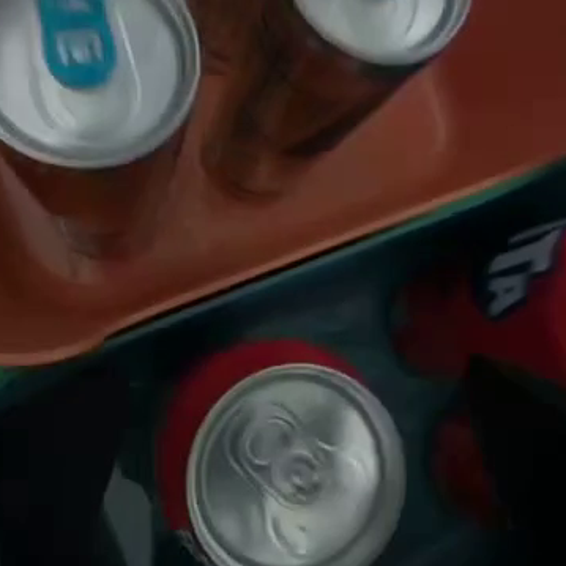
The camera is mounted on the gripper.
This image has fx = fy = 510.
[request] Please give the three-axis offset from the jaws to the upright red can at <276, 458>.
[reply] left: 0.000 metres, down: 0.030 metres and forward: 0.009 metres
